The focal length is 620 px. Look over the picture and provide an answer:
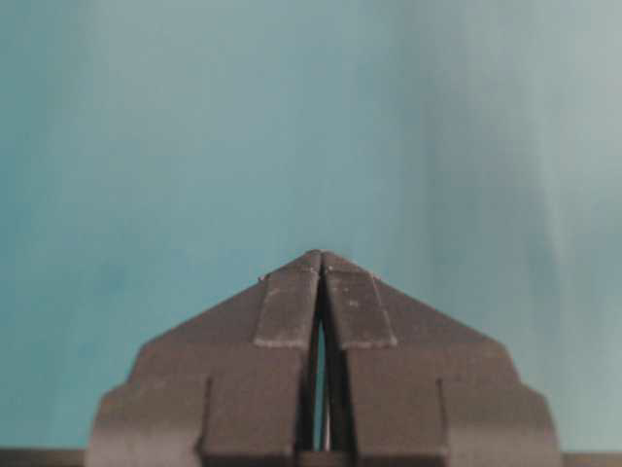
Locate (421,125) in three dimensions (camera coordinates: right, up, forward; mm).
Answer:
(72, 64, 372)

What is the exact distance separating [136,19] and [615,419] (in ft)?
1.174

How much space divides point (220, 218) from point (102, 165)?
7.4 cm

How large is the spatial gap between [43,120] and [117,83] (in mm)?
48

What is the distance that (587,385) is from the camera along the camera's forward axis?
0.311 m

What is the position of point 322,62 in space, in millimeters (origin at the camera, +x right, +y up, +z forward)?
(13, 106, 390)

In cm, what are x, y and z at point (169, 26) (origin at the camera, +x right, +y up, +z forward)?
(-8.4, 13.0, 39.3)

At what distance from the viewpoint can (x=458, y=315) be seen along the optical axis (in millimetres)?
321

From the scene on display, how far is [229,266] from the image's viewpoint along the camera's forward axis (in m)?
0.327

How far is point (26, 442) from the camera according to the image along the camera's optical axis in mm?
288

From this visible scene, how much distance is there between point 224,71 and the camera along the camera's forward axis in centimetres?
38.2

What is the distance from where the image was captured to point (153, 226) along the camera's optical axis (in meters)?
0.334

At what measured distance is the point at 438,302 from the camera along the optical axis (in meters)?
0.324

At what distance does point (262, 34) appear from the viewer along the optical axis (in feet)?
1.306

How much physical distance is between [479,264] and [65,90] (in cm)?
25.9

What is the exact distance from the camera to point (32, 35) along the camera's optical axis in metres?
0.379

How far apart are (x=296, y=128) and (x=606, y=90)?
0.202 metres

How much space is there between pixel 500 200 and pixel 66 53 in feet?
0.897
